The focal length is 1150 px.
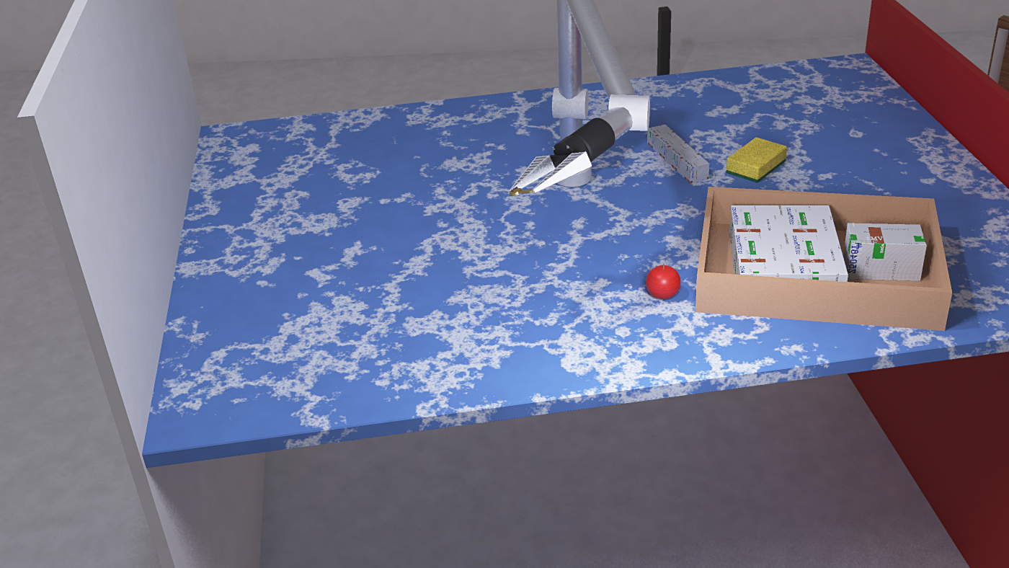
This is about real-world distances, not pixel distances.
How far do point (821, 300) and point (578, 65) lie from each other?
666 mm

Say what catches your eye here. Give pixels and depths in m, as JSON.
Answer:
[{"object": "box", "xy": [786, 242], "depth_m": 1.986}]

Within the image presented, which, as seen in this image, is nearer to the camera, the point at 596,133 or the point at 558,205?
the point at 596,133

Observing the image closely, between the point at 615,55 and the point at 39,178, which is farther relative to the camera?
the point at 615,55

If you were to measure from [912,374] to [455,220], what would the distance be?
4.085 ft

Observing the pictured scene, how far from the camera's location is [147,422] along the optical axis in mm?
1777

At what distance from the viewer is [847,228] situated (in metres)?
1.998

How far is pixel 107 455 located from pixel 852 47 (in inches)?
140.40

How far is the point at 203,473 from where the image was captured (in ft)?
7.123

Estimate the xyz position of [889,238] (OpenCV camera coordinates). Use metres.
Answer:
(0.655, -0.078, 1.956)

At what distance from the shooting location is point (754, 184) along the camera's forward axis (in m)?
2.286

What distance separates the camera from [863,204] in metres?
2.083

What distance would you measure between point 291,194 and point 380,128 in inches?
12.81

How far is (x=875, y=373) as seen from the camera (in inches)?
117.43

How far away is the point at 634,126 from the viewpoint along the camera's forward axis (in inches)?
74.77

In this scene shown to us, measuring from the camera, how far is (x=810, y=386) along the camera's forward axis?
3.141 metres

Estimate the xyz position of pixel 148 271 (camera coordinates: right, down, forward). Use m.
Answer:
(-0.595, -0.021, 1.920)

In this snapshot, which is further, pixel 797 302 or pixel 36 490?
pixel 36 490
